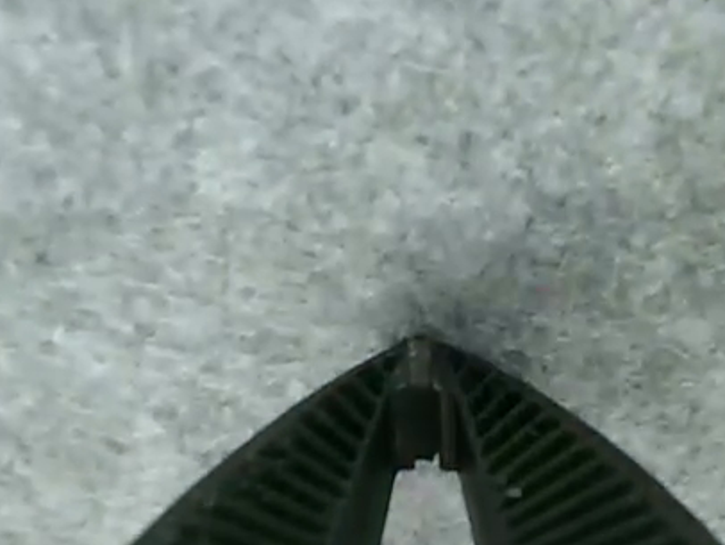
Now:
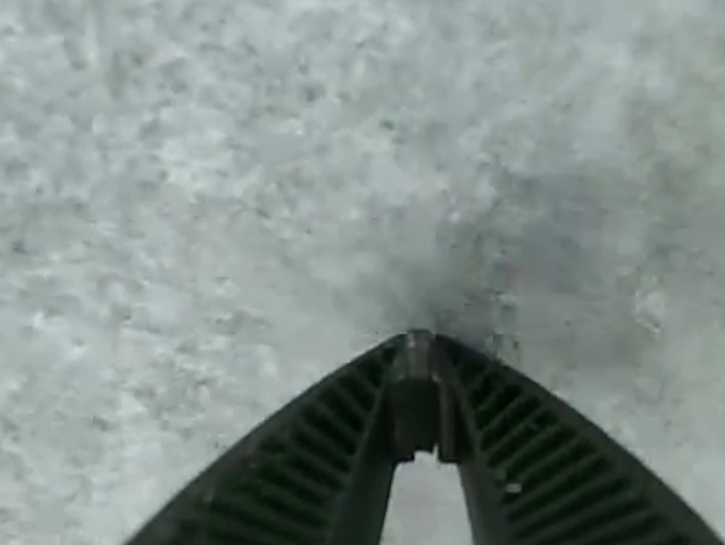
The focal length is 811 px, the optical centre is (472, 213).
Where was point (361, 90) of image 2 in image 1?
[396, 101]
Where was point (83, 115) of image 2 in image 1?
[114, 124]
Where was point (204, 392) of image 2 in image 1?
[227, 413]
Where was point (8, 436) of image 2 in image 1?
[19, 457]
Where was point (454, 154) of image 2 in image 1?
[488, 169]
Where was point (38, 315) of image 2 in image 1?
[58, 329]
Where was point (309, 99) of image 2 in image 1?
[344, 110]
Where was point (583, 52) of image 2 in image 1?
[613, 66]
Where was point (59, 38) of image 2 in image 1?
[94, 45]
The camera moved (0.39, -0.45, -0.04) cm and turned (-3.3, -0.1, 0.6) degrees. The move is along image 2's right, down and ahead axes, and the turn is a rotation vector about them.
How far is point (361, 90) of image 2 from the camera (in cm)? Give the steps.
Match in image 1: (396, 101)
Lens distortion: small
With the camera's turn undone = (396, 101) rotated by (3.3, 0.1, -0.6) degrees = (395, 54)
Disparity in y = 54 - 90 = -36 px
Pixels from centre = 54 - 213 = -159 px
Depth = (focal length * move down - pixels from centre * move ahead) / disparity = (811 * (-0.45) - (-159) * (-0.04)) / (-36) = (-364.95 - 6.36) / (-36) = -371.31 / (-36) = 10.3 cm
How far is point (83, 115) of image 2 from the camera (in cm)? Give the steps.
Match in image 1: (114, 124)
Lens distortion: small
With the camera's turn undone = (114, 124) rotated by (3.3, 0.1, -0.6) degrees = (112, 80)
Disparity in y = 80 - 115 = -35 px
Pixels from centre = 80 - 213 = -133 px
Depth = (focal length * move down - pixels from centre * move ahead) / disparity = (811 * (-0.45) - (-133) * (-0.04)) / (-35) = (-364.95 - 5.32) / (-35) = -370.27 / (-35) = 10.6 cm
